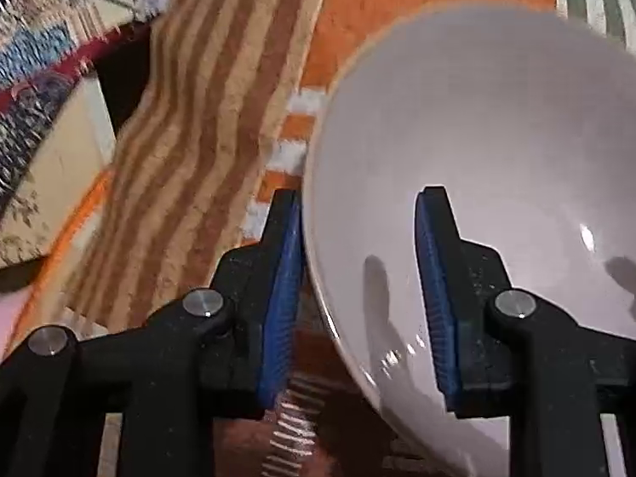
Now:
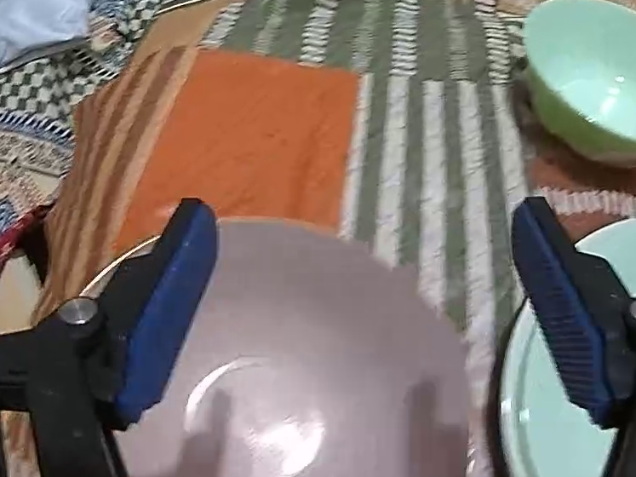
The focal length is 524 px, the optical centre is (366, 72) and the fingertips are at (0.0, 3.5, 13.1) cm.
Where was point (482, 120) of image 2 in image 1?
out of view
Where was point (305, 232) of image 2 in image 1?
[577, 31]
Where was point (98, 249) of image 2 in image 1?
[280, 44]
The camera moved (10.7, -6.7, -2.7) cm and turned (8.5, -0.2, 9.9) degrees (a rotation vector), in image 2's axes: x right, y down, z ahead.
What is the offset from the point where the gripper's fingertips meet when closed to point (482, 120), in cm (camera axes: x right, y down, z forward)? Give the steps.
In image 1: out of view, so can't triangulate
Depth ≈ 32.8 cm
Right of the camera ≈ 7.4 cm
Down from the camera ≈ 3.1 cm
Offset = (right, down, depth) − fingertips = (7.4, 3.1, 32.8) − (0.0, 3.5, 13.1) = (7.4, -0.4, 19.7) cm
Between the fingers? no
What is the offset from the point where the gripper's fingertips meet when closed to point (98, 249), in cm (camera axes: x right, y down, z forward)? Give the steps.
In image 1: (280, 44)
Lens distortion: too large to triangulate
Depth ≈ 23.5 cm
Right of the camera ≈ -13.9 cm
Down from the camera ≈ 9.2 cm
Offset = (right, down, depth) − fingertips = (-13.9, 9.2, 23.5) − (0.0, 3.5, 13.1) = (-13.9, 5.7, 10.4) cm
Between the fingers? no
